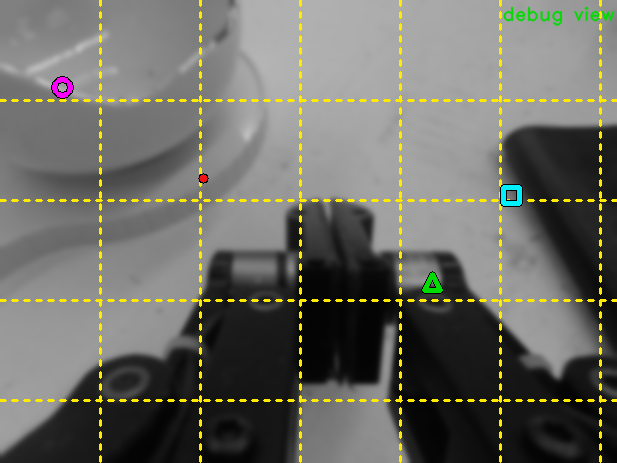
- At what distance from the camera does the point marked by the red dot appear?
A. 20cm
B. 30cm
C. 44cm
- A
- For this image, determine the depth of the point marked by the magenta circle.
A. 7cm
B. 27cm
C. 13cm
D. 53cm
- C
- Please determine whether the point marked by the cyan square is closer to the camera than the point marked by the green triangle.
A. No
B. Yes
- A
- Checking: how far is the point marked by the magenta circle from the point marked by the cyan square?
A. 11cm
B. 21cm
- B
